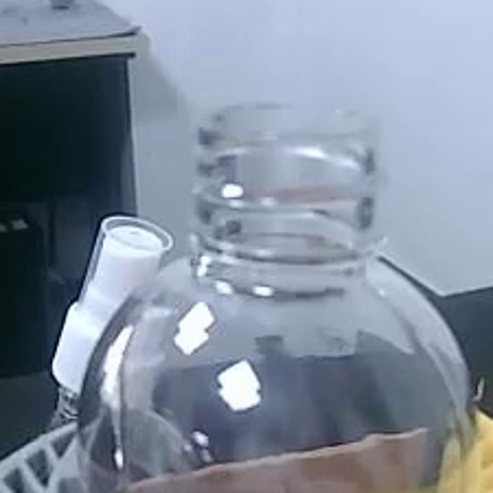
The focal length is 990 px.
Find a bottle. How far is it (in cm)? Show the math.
Position in the image: (272, 430)
Edges: (82, 450), (465, 450)
Apparent size = 465 - 82 = 383 px
Actual size ≈ 4.1 cm
Depth = focal length · actual size / apparent size = 990 · 4.1 / 383 = 10.6 cm
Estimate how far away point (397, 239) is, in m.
1.455
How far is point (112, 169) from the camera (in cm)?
184.9
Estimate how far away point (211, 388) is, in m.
0.100
